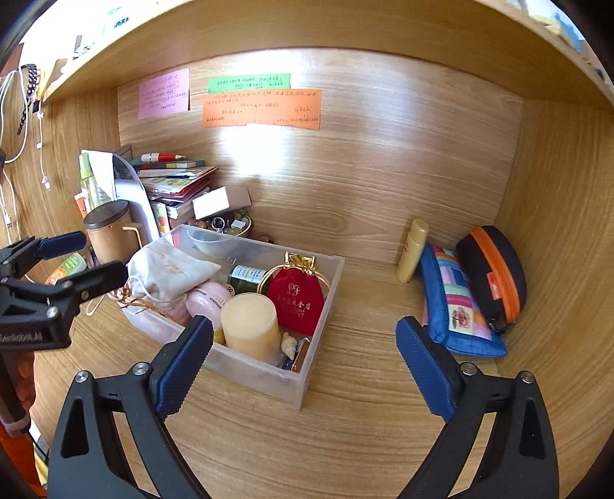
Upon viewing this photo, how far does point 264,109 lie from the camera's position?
12.31 inches

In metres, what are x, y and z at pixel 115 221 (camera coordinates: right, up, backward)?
(-0.287, 0.051, -0.278)

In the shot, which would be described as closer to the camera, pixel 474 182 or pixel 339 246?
pixel 474 182

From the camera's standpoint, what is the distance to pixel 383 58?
22.9cm

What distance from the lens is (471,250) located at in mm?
268

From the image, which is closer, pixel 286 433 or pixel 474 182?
pixel 286 433

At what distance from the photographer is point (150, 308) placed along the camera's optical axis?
192 millimetres

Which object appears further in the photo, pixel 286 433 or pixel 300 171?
pixel 300 171

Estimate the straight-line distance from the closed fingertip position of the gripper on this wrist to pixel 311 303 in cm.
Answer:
12.4

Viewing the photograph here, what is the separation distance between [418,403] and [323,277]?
0.184m

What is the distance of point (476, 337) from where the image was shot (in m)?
0.210

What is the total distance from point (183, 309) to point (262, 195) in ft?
0.781

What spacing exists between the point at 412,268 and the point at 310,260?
6.83 inches

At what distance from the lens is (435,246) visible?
337 millimetres

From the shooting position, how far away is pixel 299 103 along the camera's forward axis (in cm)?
29.8

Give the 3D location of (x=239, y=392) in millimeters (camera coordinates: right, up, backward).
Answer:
(-65, -141, -208)

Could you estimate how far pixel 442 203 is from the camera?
0.322m

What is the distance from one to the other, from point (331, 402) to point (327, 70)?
0.412 metres

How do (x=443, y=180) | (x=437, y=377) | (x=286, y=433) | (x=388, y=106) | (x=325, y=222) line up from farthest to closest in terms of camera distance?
(x=325, y=222)
(x=443, y=180)
(x=388, y=106)
(x=286, y=433)
(x=437, y=377)

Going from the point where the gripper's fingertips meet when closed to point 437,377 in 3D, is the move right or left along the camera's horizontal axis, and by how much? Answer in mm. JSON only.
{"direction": "right", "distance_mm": 45}

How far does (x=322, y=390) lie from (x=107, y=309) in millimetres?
327

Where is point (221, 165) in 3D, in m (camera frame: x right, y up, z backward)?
(-0.144, 0.159, -0.382)

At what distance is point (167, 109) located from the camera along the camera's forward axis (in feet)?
1.096

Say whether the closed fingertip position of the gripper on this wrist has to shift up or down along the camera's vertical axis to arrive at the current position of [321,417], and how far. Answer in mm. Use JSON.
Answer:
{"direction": "down", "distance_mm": 122}

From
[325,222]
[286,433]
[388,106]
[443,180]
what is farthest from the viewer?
[325,222]

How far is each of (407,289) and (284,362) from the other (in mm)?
231

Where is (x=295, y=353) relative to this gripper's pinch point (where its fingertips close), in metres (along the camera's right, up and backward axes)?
(-0.009, -0.064, -0.099)
